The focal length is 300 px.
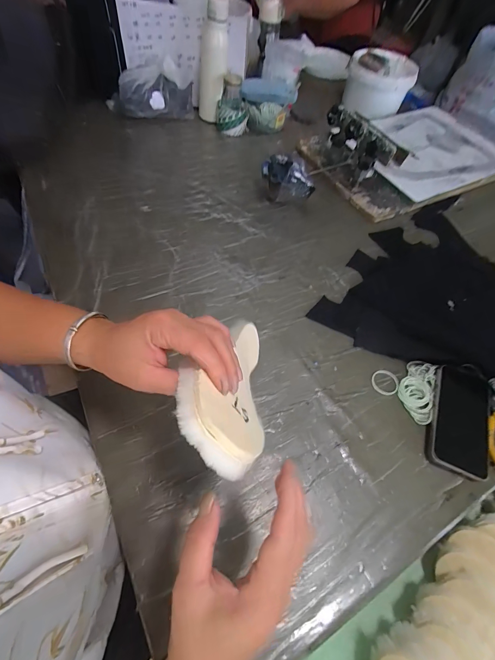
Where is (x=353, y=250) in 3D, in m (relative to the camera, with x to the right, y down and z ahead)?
(0.225, -0.169, 0.643)

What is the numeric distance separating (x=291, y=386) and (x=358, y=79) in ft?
3.25

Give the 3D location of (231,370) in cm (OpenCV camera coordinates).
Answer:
(-1.3, 3.3, 25.0)

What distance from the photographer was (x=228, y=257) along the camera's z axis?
0.58 m

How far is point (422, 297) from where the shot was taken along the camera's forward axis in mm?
558

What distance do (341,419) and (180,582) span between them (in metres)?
0.30

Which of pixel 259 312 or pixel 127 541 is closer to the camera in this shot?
pixel 127 541

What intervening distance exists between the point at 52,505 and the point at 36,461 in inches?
1.55

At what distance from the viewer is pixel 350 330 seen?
20.70 inches

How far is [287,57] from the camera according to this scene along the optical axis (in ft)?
2.67

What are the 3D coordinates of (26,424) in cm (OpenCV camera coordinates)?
(-18.8, 8.0, 25.9)

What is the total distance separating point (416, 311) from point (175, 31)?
884 millimetres

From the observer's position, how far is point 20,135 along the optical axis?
78.3 cm

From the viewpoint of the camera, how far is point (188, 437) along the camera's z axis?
0.20 m

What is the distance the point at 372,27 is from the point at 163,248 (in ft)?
4.97

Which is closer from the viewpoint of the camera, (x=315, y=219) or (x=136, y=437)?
(x=136, y=437)

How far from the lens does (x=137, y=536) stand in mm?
340

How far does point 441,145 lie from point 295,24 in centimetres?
76.1

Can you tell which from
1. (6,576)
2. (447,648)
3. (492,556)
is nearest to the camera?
(6,576)

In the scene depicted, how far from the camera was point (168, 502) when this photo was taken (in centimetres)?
35.9

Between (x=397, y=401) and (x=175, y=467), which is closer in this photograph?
(x=175, y=467)

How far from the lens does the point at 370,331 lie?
0.53 meters

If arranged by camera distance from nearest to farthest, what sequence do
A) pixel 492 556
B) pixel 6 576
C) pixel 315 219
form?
1. pixel 6 576
2. pixel 492 556
3. pixel 315 219
